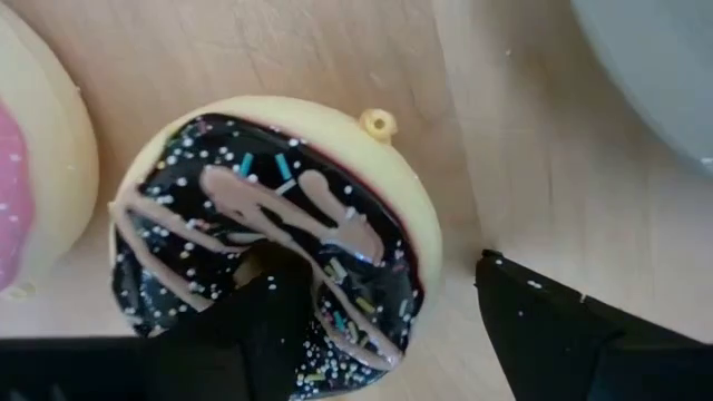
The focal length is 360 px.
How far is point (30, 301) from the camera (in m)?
0.114
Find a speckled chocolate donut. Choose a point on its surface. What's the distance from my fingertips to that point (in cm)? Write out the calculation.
Where the fingertips would meet: pixel (393, 262), depth ≈ 10.9 cm
Speckled chocolate donut: pixel (241, 188), depth ≈ 7.8 cm
Ahead = object depth − fingertip depth = 7.8 − 10.9 = -3.1 cm
Right of the fingertips ≈ -3.6 cm
Down from the fingertips ≈ -2.1 cm
Straight-line distance = √(ahead² + right² + down²) = √((-3.1)² + (-3.6)² + (-2.1)²) = 5.2 cm
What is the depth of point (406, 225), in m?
0.083
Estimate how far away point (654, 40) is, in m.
0.074
